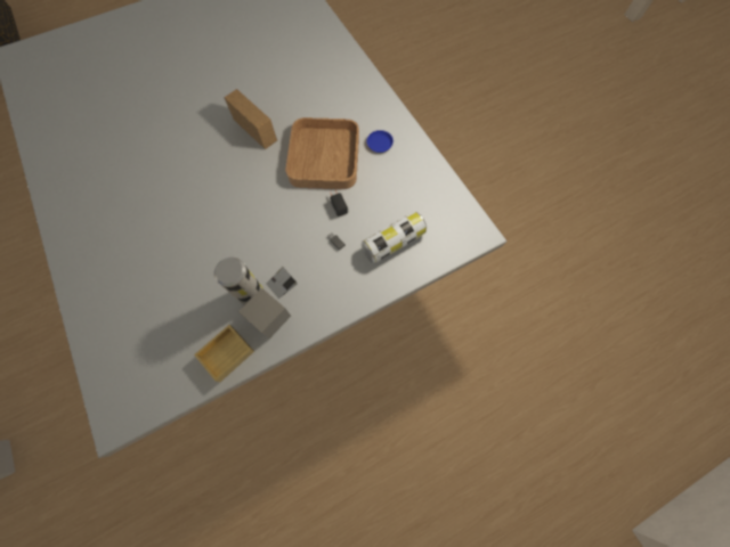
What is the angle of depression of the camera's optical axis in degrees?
69 degrees
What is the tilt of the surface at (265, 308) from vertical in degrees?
90 degrees
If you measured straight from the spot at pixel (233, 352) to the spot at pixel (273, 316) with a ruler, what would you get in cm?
11.6 cm
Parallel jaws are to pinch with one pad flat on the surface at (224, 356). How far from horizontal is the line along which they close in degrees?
90 degrees
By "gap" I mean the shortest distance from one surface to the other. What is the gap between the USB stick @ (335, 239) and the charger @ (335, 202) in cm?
4.0 cm
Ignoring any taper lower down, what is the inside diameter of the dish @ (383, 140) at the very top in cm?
5.8 cm
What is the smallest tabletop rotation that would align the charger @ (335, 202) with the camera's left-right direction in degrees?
67 degrees
